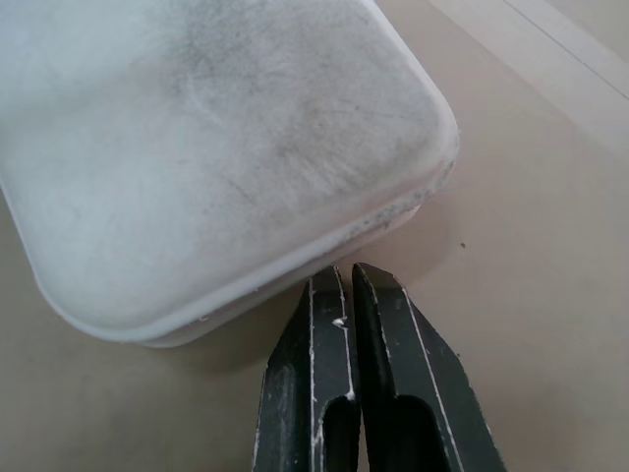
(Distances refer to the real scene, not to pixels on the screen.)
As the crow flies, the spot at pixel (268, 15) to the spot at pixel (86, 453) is 10.6 cm.
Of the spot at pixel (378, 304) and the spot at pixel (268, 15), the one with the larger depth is the spot at pixel (268, 15).
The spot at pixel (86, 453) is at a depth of 8.2 cm.
